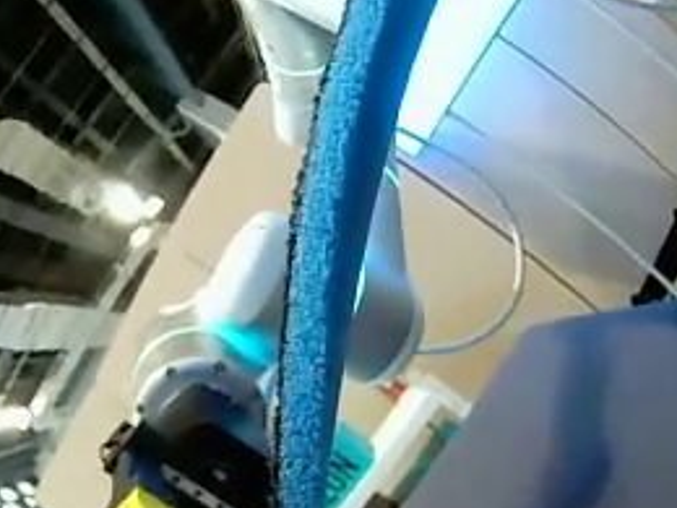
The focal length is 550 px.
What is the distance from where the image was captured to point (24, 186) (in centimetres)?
667.8

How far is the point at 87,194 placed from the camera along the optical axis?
7.48m

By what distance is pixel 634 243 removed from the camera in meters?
2.22

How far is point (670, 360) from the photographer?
47.1cm

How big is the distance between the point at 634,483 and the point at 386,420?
1.64 meters

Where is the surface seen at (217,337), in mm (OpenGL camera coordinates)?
(-95, -64, -423)

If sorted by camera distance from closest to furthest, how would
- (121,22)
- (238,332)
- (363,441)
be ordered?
(238,332), (363,441), (121,22)

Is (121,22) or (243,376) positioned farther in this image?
(121,22)

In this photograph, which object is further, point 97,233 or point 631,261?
point 97,233

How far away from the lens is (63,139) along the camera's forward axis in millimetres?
6748

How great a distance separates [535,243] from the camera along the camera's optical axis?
2.17m

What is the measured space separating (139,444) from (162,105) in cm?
842.6

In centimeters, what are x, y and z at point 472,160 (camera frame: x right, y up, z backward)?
(54.4, 39.5, -219.2)

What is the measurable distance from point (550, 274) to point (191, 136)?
7091 millimetres

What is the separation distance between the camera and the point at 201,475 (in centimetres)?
26.0

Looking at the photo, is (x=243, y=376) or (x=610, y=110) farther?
(x=610, y=110)

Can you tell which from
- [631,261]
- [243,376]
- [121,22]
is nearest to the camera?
[243,376]

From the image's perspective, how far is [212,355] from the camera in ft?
1.27

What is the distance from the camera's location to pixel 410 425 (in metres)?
1.66

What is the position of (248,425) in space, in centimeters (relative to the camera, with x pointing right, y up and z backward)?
(-5.8, -11.0, -33.8)

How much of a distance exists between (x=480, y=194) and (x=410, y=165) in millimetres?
302

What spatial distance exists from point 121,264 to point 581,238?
7224 millimetres

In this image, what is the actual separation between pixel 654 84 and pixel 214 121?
6460 mm
